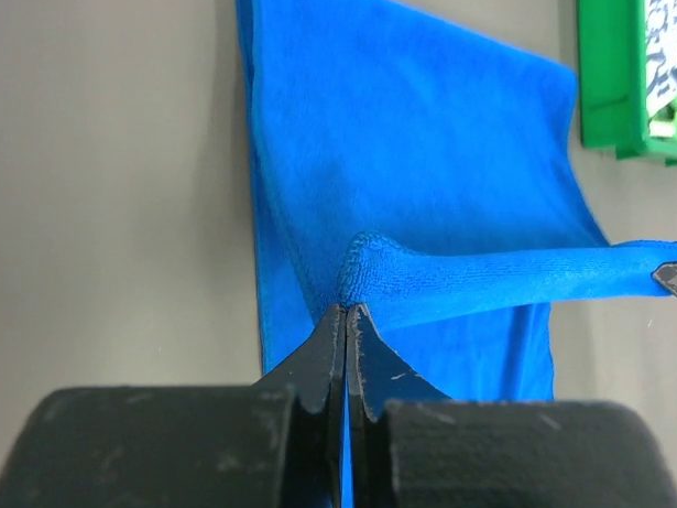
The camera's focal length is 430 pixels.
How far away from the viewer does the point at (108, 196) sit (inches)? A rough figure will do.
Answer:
8
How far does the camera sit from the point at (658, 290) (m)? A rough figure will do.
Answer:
0.31
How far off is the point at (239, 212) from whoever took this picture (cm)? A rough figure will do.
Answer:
23
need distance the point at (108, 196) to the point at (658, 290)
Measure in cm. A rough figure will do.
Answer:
37
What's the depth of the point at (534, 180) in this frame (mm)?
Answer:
357
